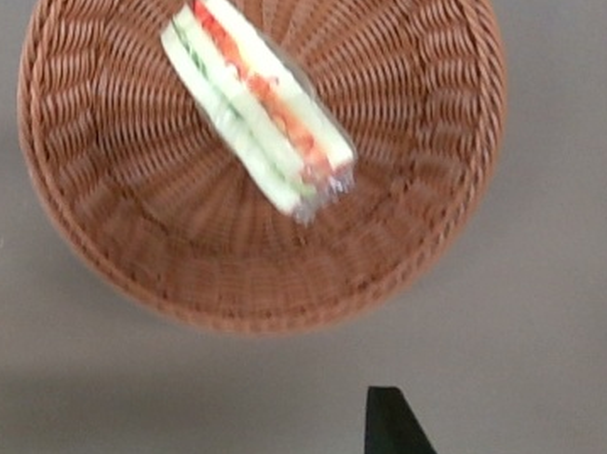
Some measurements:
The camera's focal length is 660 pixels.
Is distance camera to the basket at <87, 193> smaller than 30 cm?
Nope

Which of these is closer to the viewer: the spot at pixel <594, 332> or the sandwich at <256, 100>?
The sandwich at <256, 100>

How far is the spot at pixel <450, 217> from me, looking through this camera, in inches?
Approximately 16.7 in

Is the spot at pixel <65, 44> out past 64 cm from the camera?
Nope

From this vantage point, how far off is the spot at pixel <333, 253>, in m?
Approximately 0.463 m

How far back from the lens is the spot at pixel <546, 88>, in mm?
Approximately 464 mm

